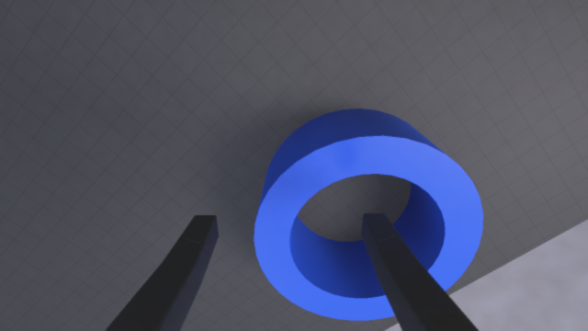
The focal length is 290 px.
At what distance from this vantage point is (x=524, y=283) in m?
0.44

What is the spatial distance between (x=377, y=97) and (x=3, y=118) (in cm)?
21.7

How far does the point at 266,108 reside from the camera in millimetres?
167

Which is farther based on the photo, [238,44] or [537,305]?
[537,305]

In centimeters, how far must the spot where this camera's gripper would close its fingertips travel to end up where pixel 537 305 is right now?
48.4

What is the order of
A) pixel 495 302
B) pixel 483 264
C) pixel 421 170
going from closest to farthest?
pixel 421 170 < pixel 483 264 < pixel 495 302

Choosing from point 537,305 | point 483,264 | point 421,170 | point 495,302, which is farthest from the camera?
point 495,302

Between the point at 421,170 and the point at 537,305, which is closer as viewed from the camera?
the point at 421,170

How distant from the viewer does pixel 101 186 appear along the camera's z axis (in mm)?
189

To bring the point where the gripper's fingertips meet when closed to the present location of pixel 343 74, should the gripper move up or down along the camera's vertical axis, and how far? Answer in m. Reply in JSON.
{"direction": "up", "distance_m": 0.070}

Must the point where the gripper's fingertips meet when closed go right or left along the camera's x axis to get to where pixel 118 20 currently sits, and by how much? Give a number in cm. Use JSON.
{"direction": "left", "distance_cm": 8.8}

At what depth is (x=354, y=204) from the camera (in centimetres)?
19.2

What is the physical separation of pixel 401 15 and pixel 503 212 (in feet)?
0.47

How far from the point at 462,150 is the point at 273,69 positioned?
0.12 meters

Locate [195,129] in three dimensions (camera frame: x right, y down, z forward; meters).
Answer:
(-0.058, -0.021, 0.173)

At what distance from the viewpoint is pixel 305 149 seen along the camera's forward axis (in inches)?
5.27

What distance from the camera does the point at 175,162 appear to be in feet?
0.60

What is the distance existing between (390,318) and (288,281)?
0.13m

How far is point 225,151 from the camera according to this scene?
178 millimetres

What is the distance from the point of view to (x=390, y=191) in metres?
0.19

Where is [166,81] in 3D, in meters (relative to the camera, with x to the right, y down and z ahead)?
(-0.070, -0.046, 0.161)

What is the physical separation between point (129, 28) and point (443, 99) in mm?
171

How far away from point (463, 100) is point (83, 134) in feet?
0.72

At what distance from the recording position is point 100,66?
0.16 metres

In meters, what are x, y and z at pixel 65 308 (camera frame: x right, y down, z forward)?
(-0.184, 0.115, 0.237)

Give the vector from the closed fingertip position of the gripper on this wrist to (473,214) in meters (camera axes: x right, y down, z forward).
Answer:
(0.085, 0.001, 0.032)
